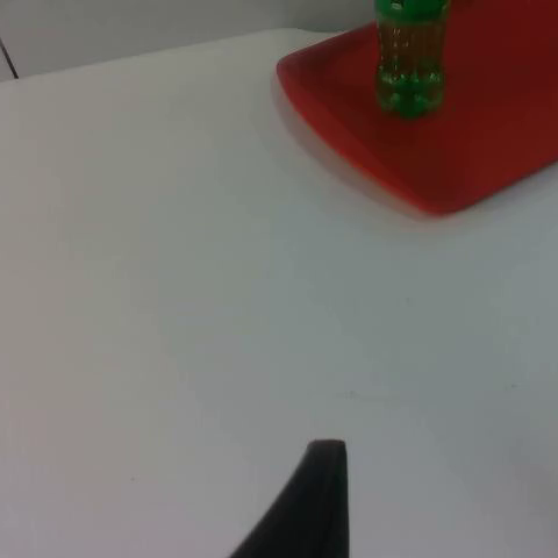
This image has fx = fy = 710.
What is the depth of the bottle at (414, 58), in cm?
59.5
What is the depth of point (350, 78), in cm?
67.7
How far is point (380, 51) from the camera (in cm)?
61.0
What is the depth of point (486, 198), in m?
0.58
